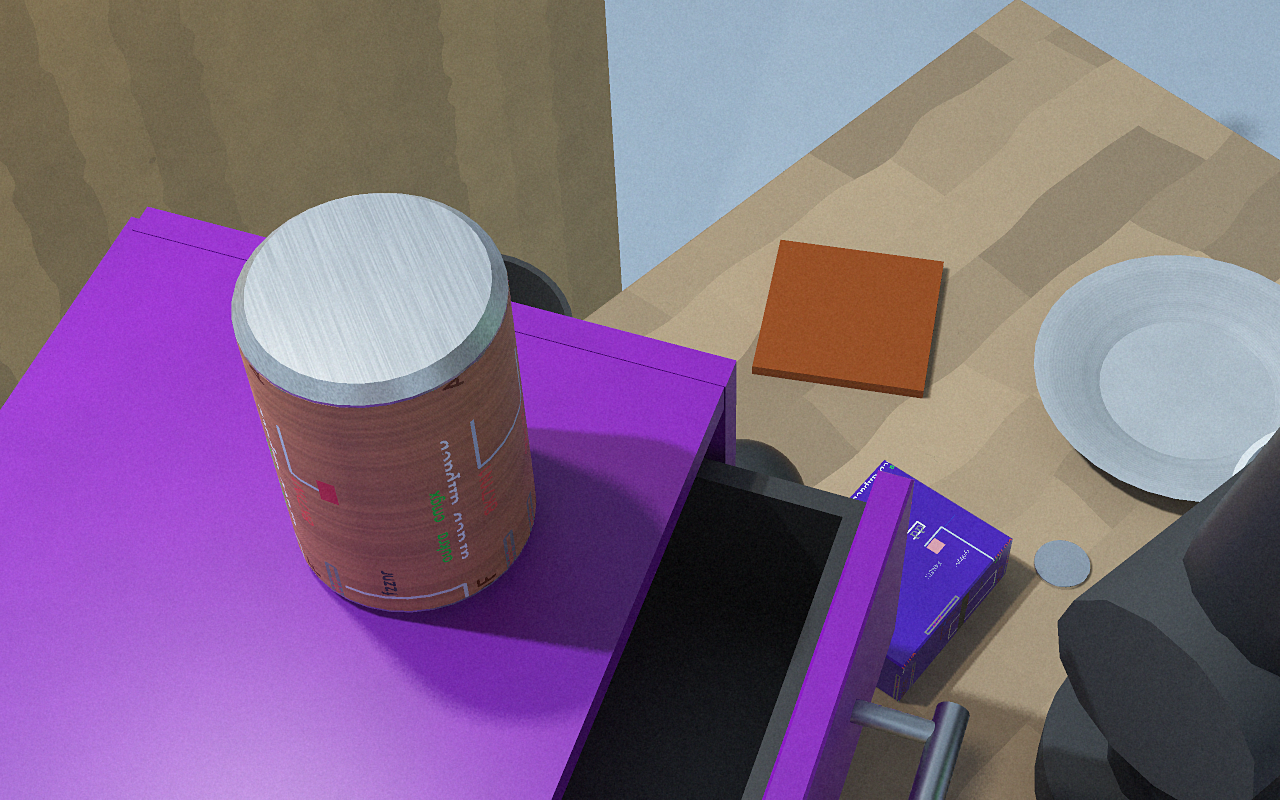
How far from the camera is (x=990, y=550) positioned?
849 mm

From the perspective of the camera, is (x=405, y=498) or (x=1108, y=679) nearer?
(x=405, y=498)

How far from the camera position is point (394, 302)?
1.753ft

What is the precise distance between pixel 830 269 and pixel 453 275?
45.9 centimetres

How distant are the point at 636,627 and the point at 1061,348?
0.305 m

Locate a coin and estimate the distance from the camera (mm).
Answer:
[1062, 564], 875 mm

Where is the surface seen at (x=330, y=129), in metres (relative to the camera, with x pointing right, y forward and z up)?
(-0.201, 1.318, 0.176)

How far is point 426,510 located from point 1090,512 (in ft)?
1.382

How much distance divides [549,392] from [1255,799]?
12.14 inches

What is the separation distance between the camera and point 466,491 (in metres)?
0.563

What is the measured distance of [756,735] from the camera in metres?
0.695

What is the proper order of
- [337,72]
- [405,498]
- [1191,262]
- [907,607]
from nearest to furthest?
[405,498] < [907,607] < [1191,262] < [337,72]

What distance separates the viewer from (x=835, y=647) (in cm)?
60.9

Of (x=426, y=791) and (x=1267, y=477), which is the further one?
(x=1267, y=477)

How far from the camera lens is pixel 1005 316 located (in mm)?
962

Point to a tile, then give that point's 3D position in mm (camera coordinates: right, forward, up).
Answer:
[849,318], at (99, 957, 38)

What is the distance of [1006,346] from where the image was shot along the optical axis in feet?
3.120

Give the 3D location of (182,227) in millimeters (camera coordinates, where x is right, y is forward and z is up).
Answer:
(-158, 701, 60)

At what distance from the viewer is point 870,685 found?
2.244 feet
